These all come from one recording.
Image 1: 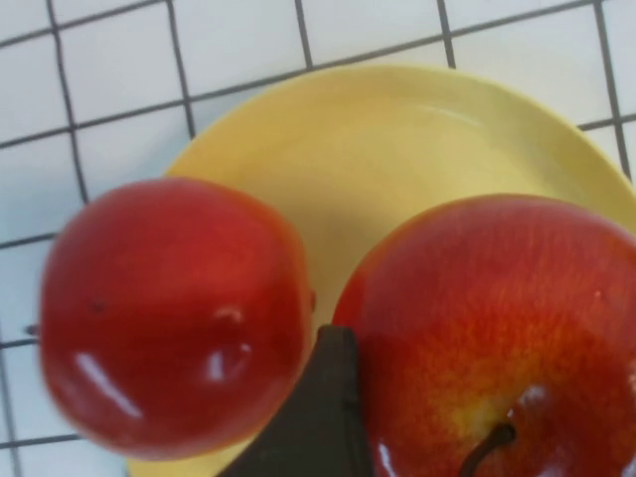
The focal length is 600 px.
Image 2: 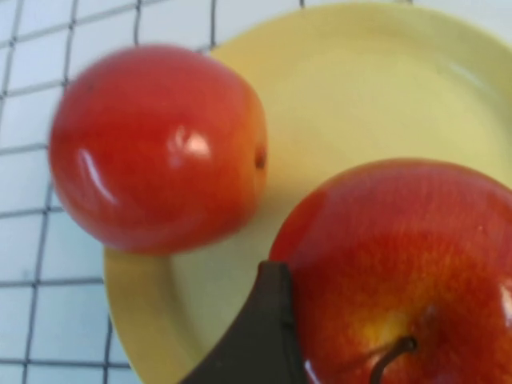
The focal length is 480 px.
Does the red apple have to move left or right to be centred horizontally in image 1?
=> right
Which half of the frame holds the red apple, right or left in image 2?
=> left
